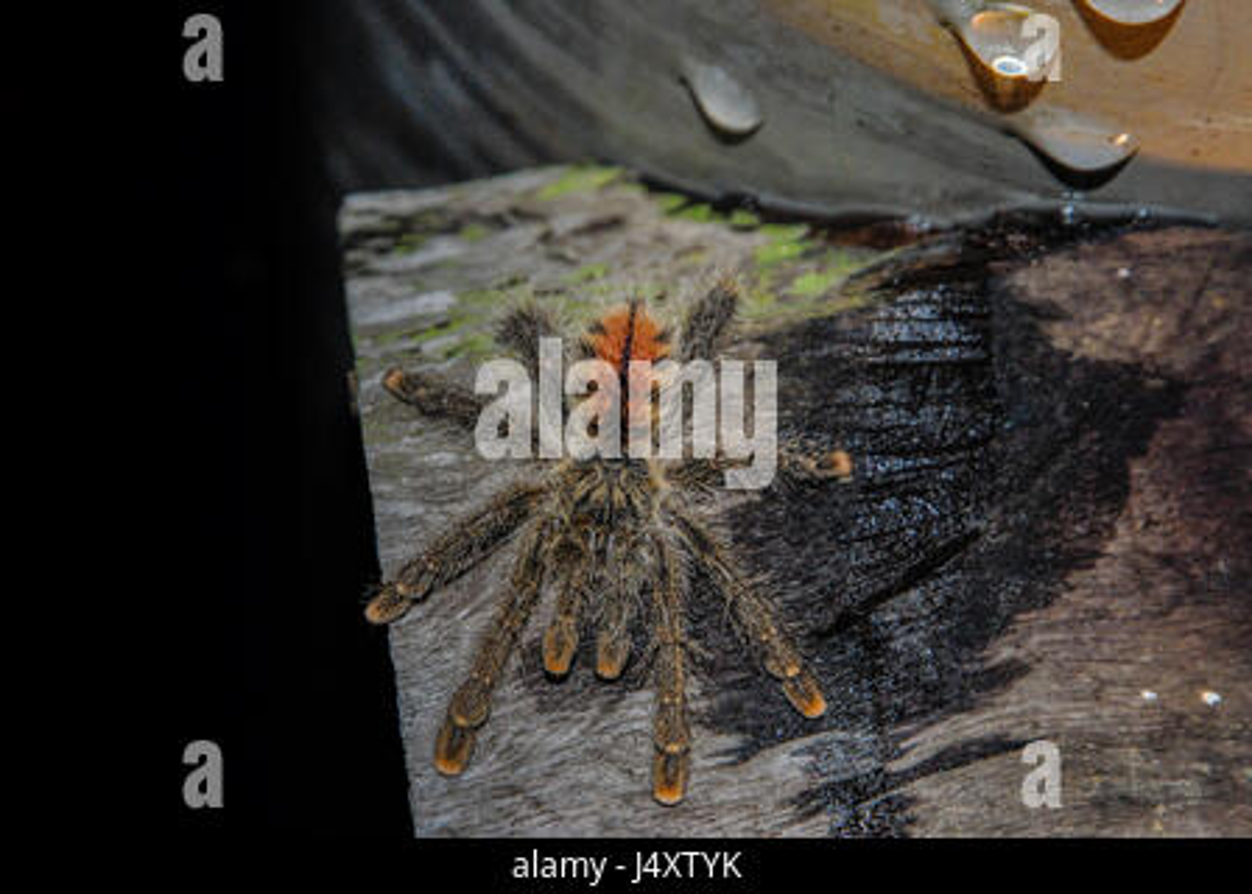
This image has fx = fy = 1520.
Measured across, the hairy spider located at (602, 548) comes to 1.9 inches.
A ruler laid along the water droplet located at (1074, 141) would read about 0.5 inches.
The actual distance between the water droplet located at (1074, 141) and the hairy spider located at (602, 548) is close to 2.6 inches.
